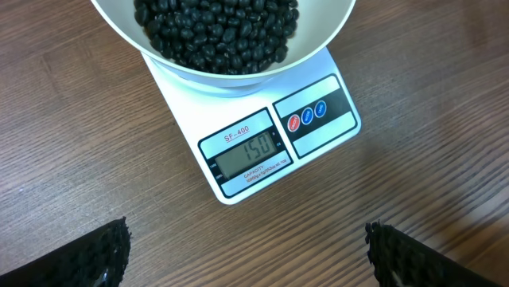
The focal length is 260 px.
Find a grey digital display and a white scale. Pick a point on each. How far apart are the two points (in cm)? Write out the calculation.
Grey digital display: pixel (257, 150), depth ≈ 22.5 cm
White scale: pixel (258, 134), depth ≈ 22.5 cm
Offset across the image ≈ 1.4 cm
Depth offset = 22.5 - 22.5 = 0.0 cm
Straight-line distance = √(offset across the image² + depth offset²) = √(1.4² + 0.0²) = 1.4 cm
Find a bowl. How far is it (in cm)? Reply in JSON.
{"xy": [324, 13], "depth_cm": 18.5}
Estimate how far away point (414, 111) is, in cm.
27.4
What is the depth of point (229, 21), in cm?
19.0
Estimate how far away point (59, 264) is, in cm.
6.2
